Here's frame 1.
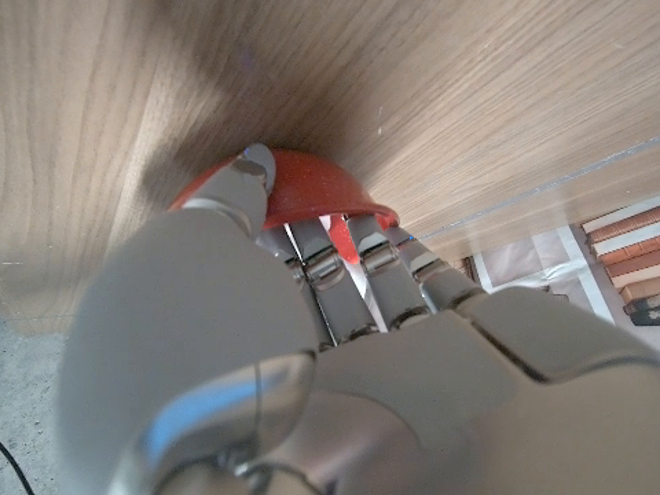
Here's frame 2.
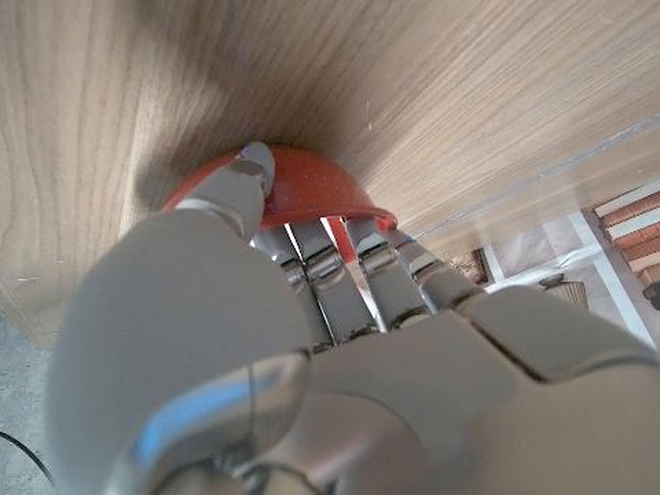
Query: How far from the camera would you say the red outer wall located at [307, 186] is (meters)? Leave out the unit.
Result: 0.129
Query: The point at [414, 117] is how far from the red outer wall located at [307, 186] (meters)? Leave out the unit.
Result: 0.083
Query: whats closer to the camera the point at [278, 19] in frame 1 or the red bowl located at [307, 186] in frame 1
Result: point at [278, 19] in frame 1
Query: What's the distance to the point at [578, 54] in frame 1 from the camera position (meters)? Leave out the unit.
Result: 0.150
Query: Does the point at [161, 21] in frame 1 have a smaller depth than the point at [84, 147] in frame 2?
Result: yes
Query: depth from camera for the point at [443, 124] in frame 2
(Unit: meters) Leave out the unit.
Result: 0.187
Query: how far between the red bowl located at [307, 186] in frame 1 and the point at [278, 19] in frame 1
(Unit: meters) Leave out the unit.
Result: 0.052
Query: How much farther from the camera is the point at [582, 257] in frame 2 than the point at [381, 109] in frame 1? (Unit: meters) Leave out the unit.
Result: 0.350
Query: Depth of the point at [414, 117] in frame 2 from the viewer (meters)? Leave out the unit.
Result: 0.173
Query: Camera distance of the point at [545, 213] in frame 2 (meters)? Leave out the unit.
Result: 0.472
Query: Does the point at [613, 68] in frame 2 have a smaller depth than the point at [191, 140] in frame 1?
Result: no
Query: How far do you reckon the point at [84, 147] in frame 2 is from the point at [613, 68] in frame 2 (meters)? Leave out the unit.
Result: 0.278
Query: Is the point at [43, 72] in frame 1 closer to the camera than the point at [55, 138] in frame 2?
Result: yes
